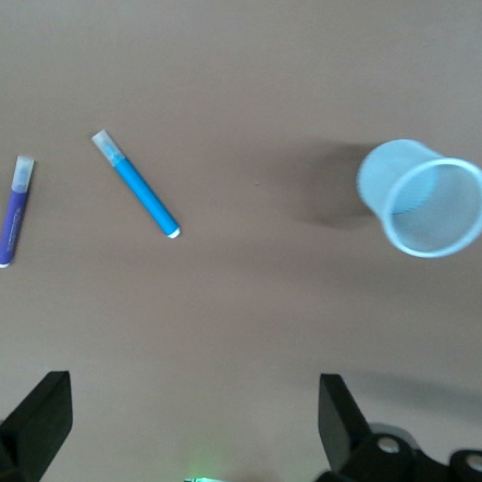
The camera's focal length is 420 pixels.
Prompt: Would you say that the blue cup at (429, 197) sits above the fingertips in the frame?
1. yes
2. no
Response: 1.

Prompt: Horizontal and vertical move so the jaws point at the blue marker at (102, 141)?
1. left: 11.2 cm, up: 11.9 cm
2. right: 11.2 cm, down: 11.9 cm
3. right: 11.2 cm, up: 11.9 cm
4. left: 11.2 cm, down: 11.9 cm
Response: 1.

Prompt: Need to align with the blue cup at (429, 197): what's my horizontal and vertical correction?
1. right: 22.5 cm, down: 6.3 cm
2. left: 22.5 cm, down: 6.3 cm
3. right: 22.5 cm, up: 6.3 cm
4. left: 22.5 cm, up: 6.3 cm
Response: 3.

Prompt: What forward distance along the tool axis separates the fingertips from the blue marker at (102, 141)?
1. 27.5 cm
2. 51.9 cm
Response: 1.

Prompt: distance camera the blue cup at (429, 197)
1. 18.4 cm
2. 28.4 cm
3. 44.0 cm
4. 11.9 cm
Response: 3.

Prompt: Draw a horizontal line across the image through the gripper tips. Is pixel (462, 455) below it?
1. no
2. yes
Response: 2.

